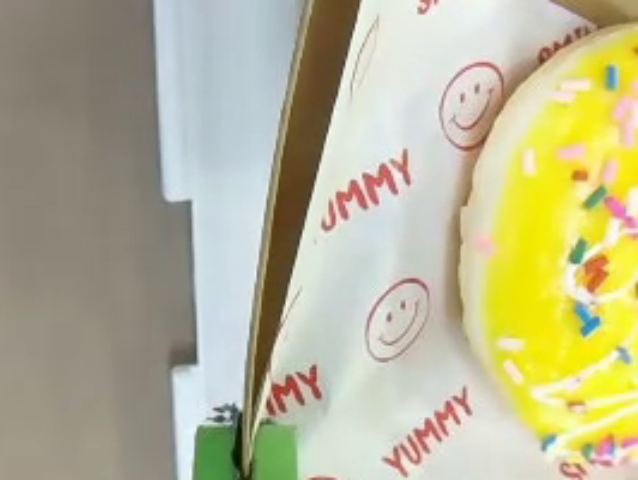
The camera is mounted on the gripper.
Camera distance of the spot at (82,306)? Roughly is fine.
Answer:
approximately 48cm
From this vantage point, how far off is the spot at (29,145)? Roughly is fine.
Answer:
approximately 45cm
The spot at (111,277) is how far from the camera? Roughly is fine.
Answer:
approximately 48cm
